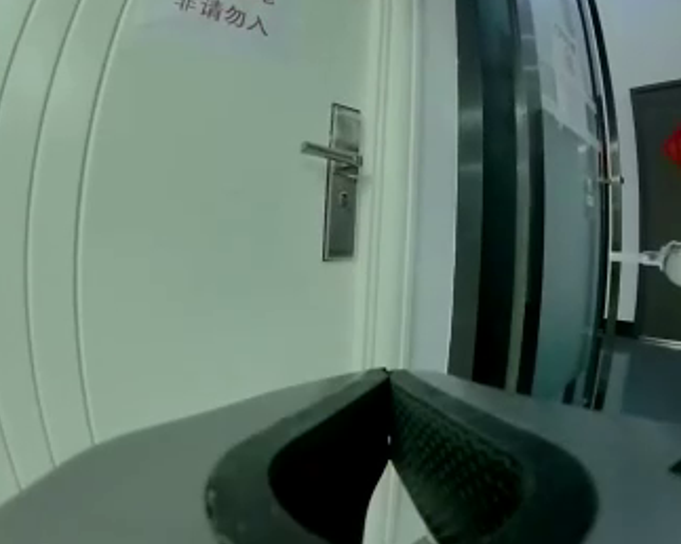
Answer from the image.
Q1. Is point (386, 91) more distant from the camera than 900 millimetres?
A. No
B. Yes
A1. A

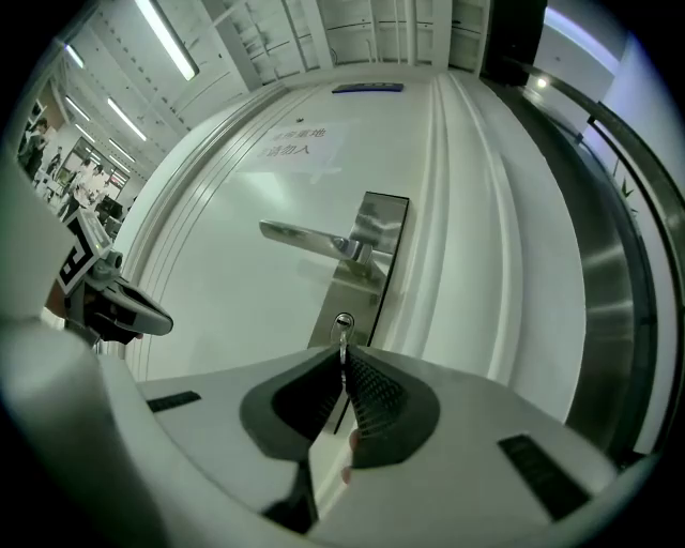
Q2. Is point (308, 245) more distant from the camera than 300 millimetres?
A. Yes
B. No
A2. B

